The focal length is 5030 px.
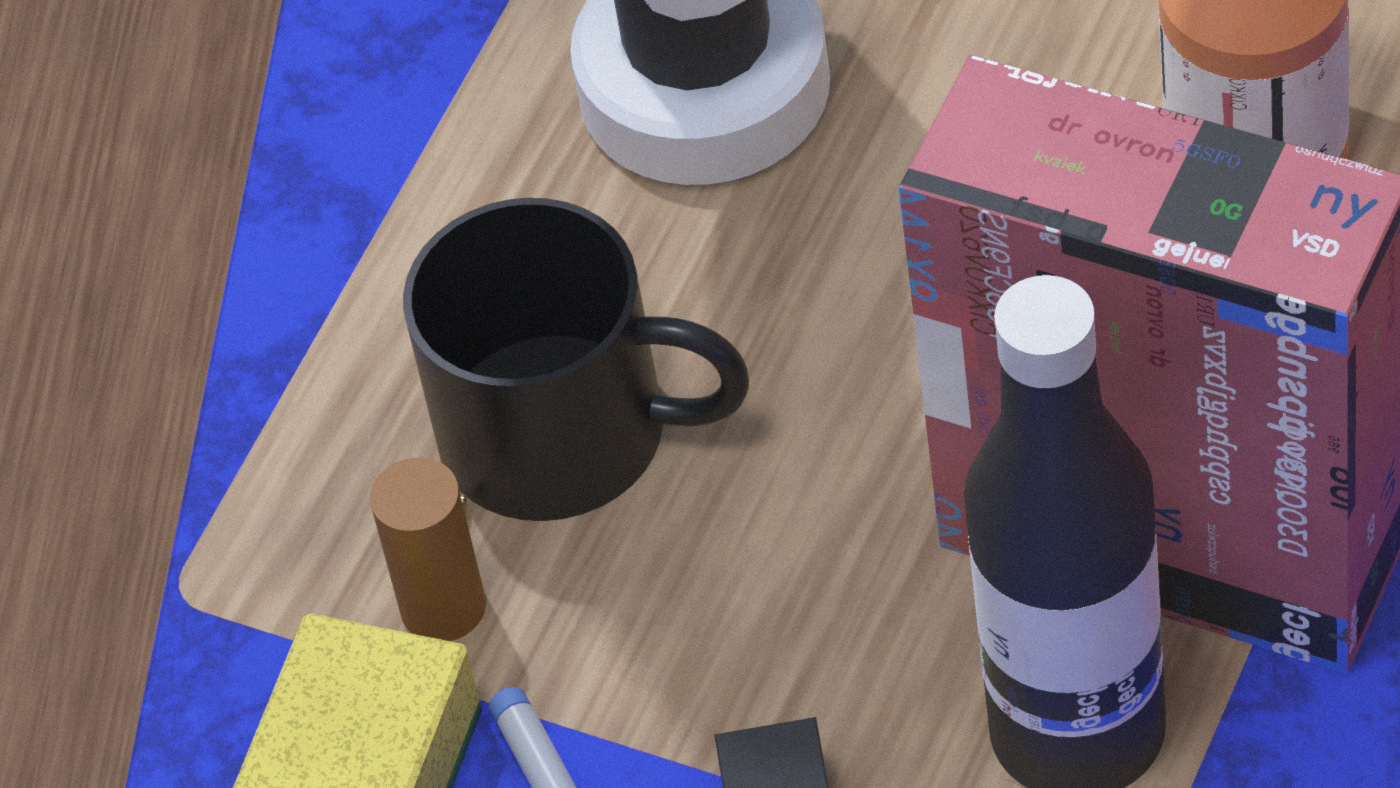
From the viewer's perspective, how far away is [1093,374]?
153.6 centimetres

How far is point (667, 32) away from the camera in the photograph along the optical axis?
71.61 inches

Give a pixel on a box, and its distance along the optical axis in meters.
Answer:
(1190, 333), 1.587 meters

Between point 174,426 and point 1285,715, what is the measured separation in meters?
1.351

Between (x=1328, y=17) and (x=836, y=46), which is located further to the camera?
(x=836, y=46)

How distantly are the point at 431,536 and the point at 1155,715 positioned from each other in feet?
0.823

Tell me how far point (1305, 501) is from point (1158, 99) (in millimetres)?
272

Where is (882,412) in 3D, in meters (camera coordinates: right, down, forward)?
(0.065, 0.007, 1.792)

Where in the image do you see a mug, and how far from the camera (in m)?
(541, 320), 1.814 m

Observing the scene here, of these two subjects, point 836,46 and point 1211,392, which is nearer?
point 1211,392

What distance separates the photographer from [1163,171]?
1584 mm

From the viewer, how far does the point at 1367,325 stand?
1.575 m

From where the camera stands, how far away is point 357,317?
72.50 inches

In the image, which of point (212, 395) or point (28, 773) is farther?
point (28, 773)

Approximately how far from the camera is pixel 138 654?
2.856m

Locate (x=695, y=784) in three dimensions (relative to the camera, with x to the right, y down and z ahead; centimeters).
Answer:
(-0.2, 13.2, 170.8)

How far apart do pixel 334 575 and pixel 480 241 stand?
0.422 ft

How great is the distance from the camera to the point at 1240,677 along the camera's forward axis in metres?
1.711

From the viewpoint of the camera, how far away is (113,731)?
9.275ft
